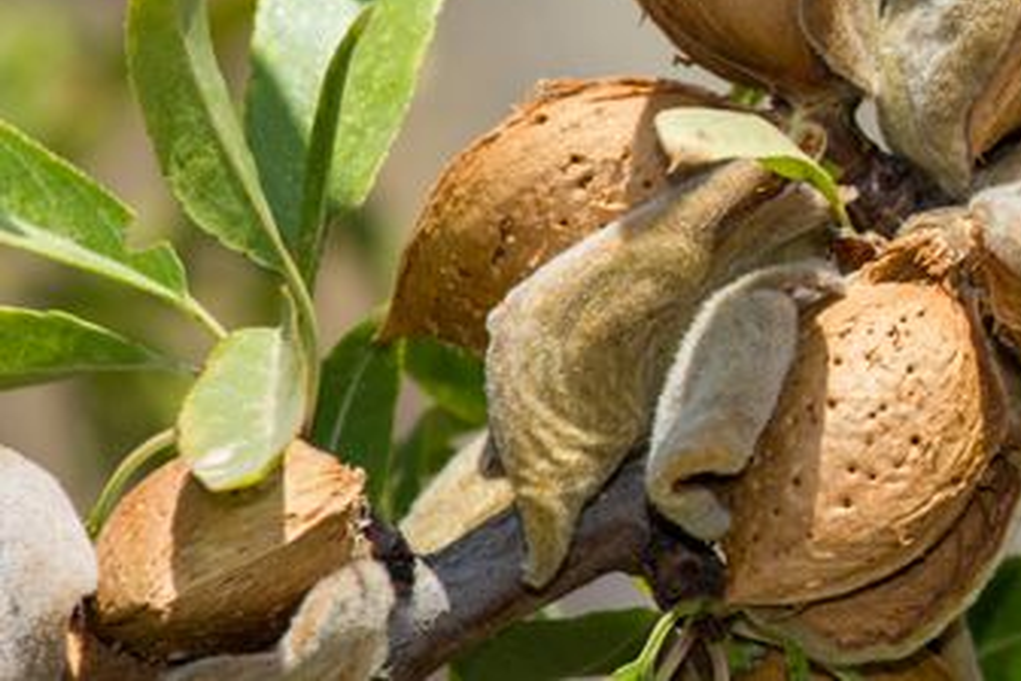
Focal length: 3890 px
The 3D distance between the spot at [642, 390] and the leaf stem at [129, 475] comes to 0.05 m.
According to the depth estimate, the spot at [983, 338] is 0.33 m from the camera.
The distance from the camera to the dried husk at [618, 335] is 0.33 m.
